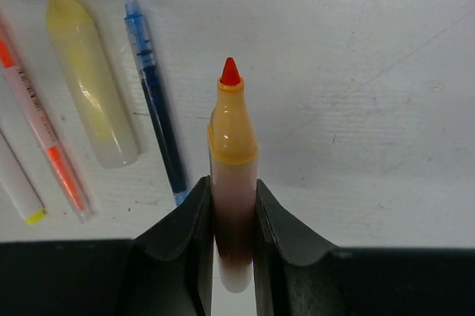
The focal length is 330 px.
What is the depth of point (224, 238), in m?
0.12
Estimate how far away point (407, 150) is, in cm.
17.4
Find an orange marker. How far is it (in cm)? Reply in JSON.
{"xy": [14, 74], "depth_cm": 17.7}
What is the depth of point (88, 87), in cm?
17.3
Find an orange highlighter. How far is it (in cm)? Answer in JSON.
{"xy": [230, 132], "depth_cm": 9.1}
